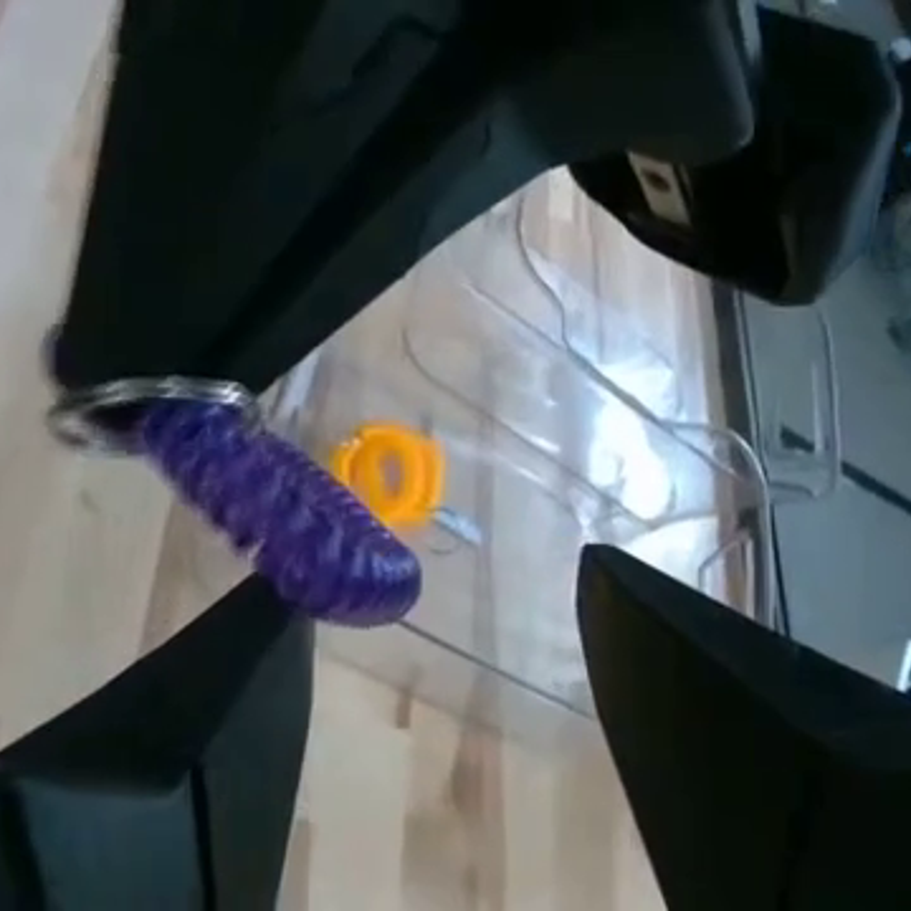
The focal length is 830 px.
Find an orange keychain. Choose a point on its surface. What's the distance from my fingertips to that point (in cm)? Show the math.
Where the fingertips would meet: pixel (465, 590), depth ≈ 10.9 cm
Orange keychain: pixel (390, 469), depth ≈ 40.8 cm
Ahead = object depth − fingertip depth = 40.8 − 10.9 = 29.9 cm
Right of the fingertips ≈ -0.8 cm
Down from the fingertips ≈ -0.9 cm
Distance = √(ahead² + right² + down²) = √(29.9² + (-0.8)² + (-0.9)²) = 29.9 cm
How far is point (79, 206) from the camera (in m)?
0.374
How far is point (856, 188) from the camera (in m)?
0.123
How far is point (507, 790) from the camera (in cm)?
39.8
